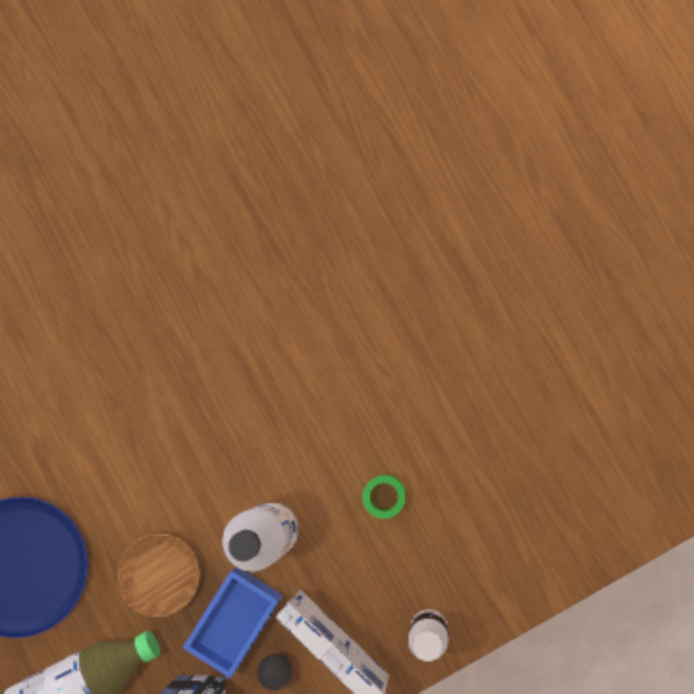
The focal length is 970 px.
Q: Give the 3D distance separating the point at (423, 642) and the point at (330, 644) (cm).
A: 10 cm.
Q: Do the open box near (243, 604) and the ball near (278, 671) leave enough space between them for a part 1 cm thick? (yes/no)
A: Yes.
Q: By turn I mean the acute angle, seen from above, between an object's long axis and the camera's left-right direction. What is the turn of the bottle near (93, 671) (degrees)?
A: 27°.
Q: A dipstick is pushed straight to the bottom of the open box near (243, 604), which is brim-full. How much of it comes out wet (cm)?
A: 3 cm.
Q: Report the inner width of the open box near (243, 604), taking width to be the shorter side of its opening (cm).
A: 5 cm.
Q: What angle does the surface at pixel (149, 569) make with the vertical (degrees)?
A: 90°.
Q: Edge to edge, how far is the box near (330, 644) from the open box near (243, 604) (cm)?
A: 1 cm.
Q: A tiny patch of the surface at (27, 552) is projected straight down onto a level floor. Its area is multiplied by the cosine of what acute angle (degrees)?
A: 0°.
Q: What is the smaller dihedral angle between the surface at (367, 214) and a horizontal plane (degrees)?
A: 0°.
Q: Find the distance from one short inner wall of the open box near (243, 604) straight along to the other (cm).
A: 9 cm.
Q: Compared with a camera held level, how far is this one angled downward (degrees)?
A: 82°.
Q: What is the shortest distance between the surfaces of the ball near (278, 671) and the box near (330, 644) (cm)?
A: 4 cm.
